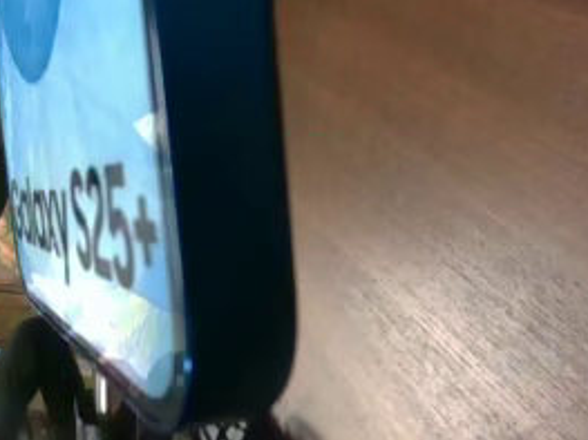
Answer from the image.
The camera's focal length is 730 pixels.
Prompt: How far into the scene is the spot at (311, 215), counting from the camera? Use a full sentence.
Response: From the lens, the spot at (311, 215) is about 51.8 centimetres away.

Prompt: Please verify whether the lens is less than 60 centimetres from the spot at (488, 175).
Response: Yes

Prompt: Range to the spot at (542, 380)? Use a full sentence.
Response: The depth of the spot at (542, 380) is 34.6 centimetres.

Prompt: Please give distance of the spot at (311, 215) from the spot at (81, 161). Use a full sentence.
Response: The Euclidean distance from the spot at (311, 215) to the spot at (81, 161) measures 46.1 centimetres.

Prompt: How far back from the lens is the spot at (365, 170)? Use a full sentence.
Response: The spot at (365, 170) sits 47.2 centimetres from the camera.

